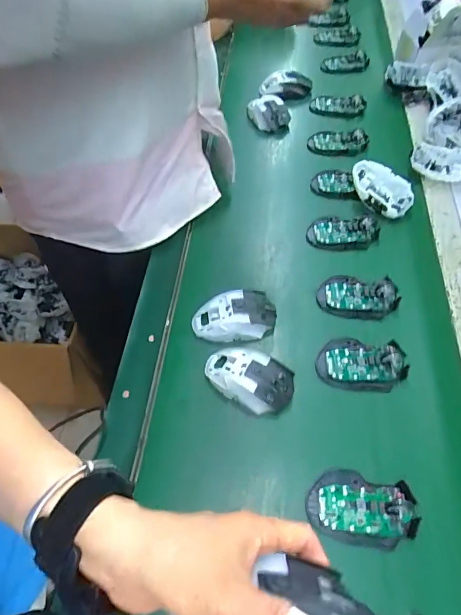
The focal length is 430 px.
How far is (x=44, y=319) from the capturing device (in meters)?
1.214

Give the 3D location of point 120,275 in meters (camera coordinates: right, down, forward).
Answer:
(-0.197, -0.057, 0.781)

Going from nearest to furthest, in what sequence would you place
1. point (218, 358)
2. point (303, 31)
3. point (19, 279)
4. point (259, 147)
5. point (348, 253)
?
point (218, 358), point (348, 253), point (259, 147), point (303, 31), point (19, 279)

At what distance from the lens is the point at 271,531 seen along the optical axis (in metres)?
0.259

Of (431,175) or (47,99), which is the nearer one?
(47,99)

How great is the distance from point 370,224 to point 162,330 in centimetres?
38.2

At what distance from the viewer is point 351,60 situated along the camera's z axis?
3.386ft

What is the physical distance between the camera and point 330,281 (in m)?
0.653

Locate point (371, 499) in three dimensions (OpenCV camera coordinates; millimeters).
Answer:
(155, 212, 479)

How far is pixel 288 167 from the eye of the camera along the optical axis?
866 mm

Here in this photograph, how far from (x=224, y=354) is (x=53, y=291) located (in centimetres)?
83.5

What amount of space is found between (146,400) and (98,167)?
1.027 ft

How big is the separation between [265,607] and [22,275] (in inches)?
49.82

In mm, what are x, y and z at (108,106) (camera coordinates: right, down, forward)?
(-135, -222, 481)

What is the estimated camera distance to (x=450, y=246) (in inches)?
27.60

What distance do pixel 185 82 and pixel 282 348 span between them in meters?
0.371

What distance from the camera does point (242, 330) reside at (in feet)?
1.926

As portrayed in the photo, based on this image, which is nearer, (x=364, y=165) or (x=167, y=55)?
(x=167, y=55)

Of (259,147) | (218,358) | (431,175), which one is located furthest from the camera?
(259,147)

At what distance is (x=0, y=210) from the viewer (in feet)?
5.018

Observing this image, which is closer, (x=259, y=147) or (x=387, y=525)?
(x=387, y=525)

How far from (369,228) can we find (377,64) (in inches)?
21.67

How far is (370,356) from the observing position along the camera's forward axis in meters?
0.577
